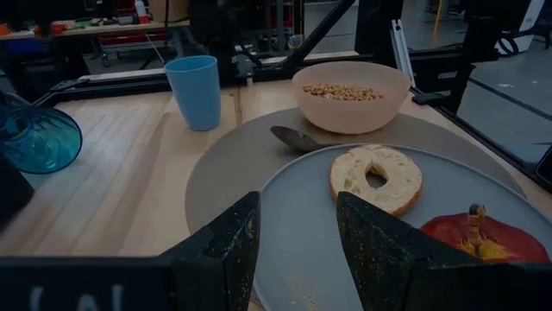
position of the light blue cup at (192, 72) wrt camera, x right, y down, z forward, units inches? [-4.7, -4.7, 15.3]
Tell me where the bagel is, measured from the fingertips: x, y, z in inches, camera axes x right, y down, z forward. [4.1, -0.7, 8.3]
